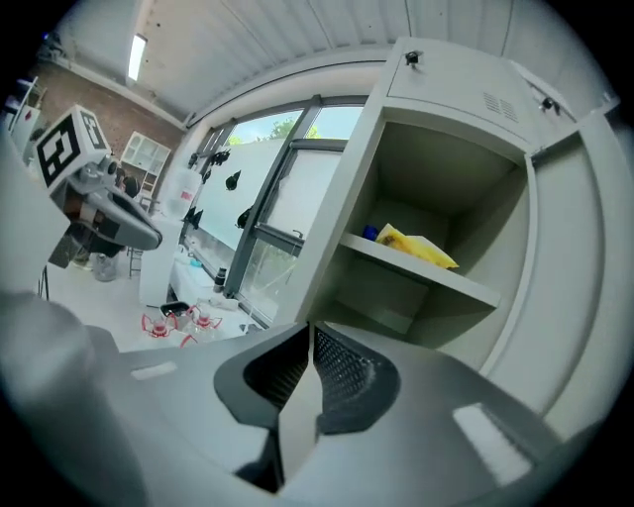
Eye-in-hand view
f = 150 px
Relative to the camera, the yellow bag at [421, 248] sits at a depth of 20.5 cm.
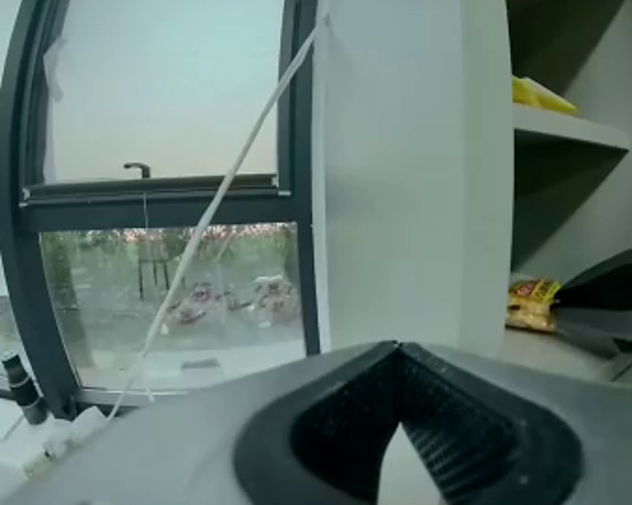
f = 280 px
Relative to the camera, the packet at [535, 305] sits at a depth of 22.5 cm.
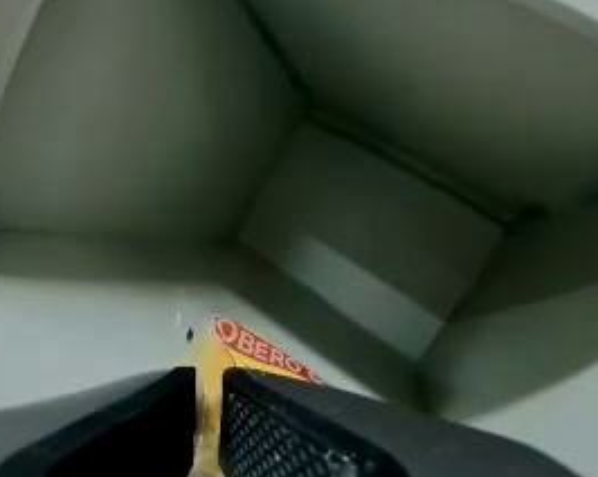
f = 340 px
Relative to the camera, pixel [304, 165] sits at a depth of 45.9 cm.
